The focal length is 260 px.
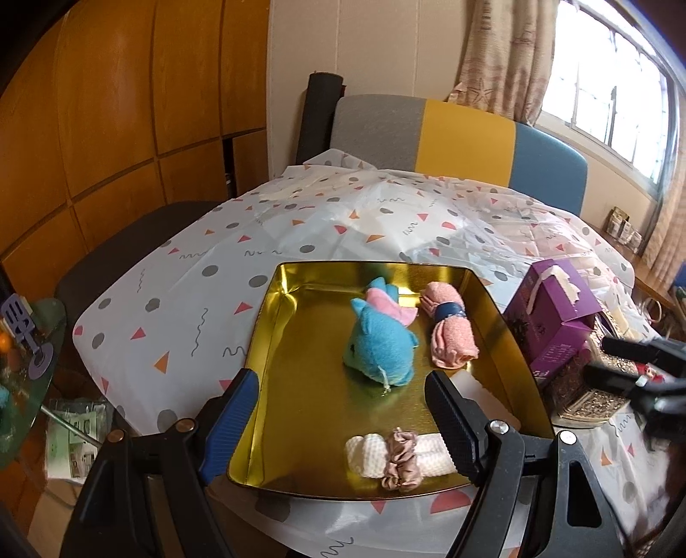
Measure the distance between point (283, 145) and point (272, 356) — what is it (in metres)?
1.43

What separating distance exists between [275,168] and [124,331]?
1.40 m

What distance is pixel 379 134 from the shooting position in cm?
90.2

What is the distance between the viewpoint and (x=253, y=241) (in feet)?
1.58

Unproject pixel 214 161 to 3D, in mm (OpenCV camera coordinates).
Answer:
(-578, -633, 985)

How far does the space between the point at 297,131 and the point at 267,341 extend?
1.38 metres

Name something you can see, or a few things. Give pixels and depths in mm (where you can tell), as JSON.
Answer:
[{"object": "pink rolled towel", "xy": [450, 330], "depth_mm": 271}, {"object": "side table", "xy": [25, 356]}, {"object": "purple box", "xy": [553, 317], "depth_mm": 197}, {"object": "beige scrunchie", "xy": [401, 459], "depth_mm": 170}, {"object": "white rolled cloth", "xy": [368, 455], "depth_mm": 181}, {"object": "gold metal tray", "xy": [266, 343], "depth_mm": 284}]

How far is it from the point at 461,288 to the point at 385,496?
29.8 centimetres

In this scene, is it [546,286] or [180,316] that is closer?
[546,286]

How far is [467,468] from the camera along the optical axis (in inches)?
2.50

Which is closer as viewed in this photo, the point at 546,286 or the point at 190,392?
the point at 546,286

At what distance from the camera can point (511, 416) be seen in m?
0.21

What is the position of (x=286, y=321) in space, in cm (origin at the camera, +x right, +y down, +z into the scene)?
(-6.9, 2.7, 32.8)

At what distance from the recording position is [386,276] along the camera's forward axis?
36.2 cm

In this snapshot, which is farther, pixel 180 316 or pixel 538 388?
pixel 180 316

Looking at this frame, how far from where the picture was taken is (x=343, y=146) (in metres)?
0.97

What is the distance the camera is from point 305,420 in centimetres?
23.0

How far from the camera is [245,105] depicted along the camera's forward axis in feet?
3.31
